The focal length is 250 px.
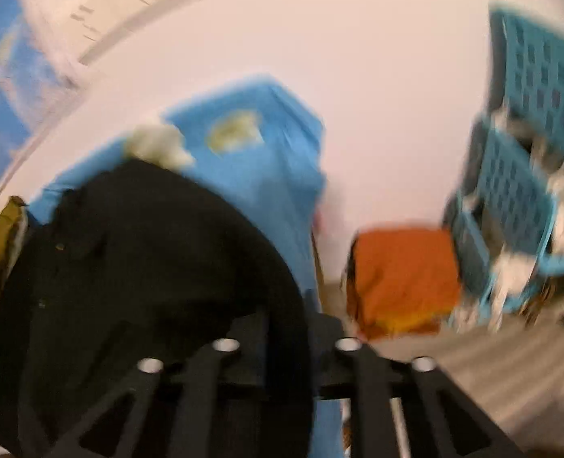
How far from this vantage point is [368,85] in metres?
0.29

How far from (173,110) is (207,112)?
0.164ft

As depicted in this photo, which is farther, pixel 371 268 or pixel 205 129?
pixel 371 268

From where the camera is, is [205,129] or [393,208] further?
[393,208]

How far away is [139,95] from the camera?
26.3 centimetres

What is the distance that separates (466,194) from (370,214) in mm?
239

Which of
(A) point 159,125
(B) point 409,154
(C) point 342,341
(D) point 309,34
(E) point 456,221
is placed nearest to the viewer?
(C) point 342,341

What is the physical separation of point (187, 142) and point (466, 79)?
446 millimetres

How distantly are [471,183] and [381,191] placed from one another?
0.22 metres

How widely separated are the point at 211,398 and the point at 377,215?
52.5 centimetres

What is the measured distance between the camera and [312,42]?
23.8cm

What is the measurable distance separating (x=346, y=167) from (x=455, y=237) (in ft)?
1.15

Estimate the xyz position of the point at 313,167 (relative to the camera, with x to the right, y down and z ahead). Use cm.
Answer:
(3.7, -7.3, 29.0)

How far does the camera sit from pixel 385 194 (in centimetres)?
46.8

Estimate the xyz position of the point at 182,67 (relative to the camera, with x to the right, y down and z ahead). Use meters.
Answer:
(-0.124, -0.204, 0.247)

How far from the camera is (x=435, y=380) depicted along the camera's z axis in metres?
0.05

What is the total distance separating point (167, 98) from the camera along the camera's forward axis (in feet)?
0.91

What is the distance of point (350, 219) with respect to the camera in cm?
51.9

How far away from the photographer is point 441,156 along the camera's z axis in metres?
0.39

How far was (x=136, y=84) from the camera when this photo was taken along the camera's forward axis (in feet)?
0.82

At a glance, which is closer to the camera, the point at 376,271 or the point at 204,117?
the point at 204,117

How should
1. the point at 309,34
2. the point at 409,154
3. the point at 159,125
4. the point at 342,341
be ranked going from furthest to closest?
the point at 409,154, the point at 159,125, the point at 309,34, the point at 342,341

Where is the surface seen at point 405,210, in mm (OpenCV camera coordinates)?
(276, -44, 509)
